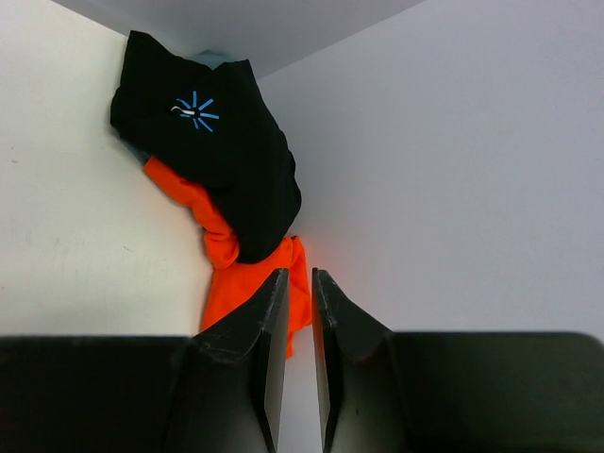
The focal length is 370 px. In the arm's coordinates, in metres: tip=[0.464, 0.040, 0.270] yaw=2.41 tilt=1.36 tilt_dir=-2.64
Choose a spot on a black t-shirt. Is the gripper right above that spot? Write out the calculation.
Black t-shirt: pixel (200, 118)
Spot straight below the gripper: (22, 311)
Offset right in the picture ≈ 0.099 m
Offset up in the picture ≈ 0.207 m
Picture right, in the arm's axes = (cos(yaw), sin(yaw)) = (cos(2.41), sin(2.41)) = (-0.744, 0.668)
Picture up, in the arm's axes = (-sin(yaw), cos(yaw)) = (-0.668, -0.744)
Move = offset right × picture right + offset up × picture up = 0.099 × (-0.744, 0.668) + 0.207 × (-0.668, -0.744) = (-0.212, -0.088) m
New position = tip + move = (0.464, 0.040) + (-0.212, -0.088) = (0.252, -0.048) m
Distance to move = √((-0.212)² + (-0.088)²) = 0.230 m
Lined up (within 0.02 m)? 0.230 ≥ 0.02, so no
